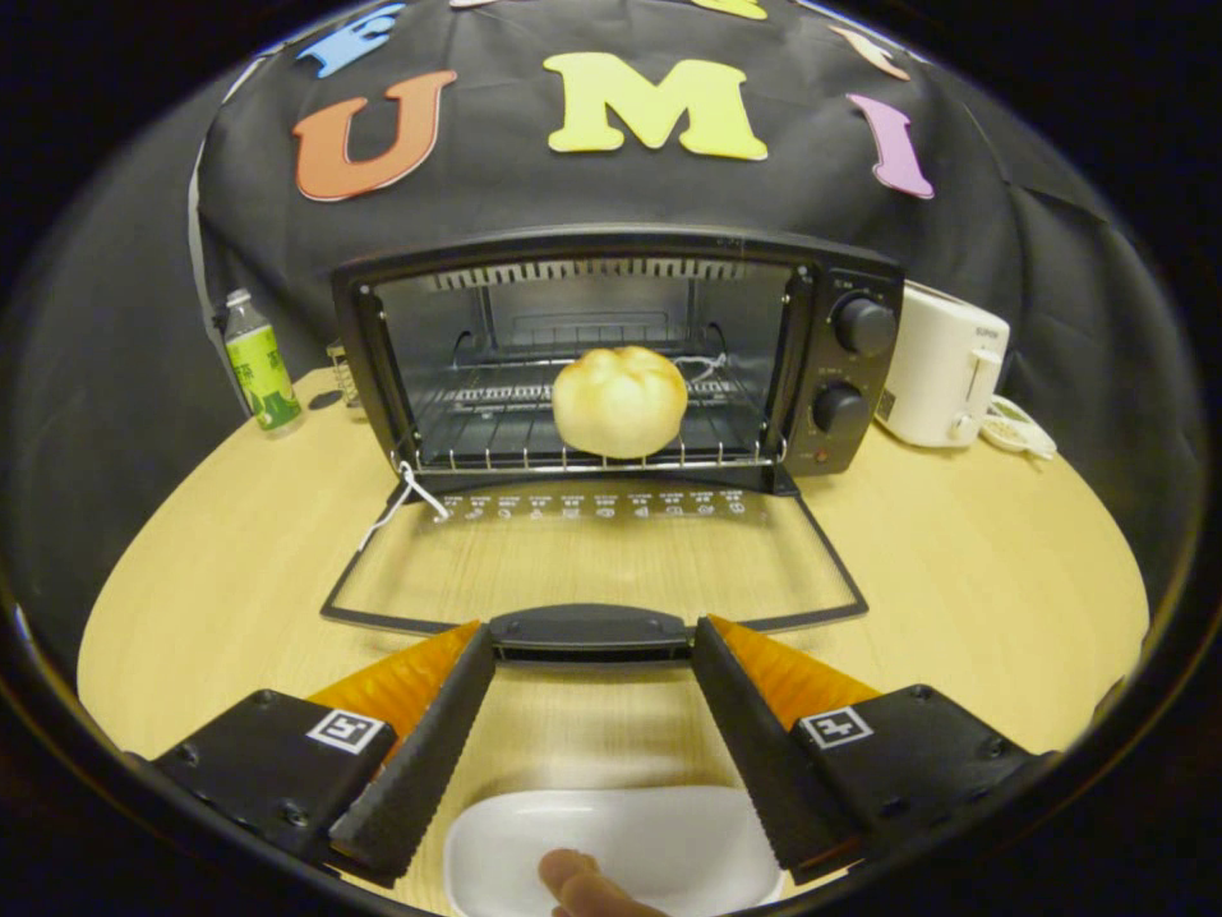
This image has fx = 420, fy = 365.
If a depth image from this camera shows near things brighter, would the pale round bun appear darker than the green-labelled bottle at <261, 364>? No
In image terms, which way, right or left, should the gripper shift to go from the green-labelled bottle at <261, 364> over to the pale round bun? Right
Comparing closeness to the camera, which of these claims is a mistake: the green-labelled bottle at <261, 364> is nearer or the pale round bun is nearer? The green-labelled bottle is nearer
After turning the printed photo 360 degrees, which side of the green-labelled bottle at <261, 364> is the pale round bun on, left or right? Right
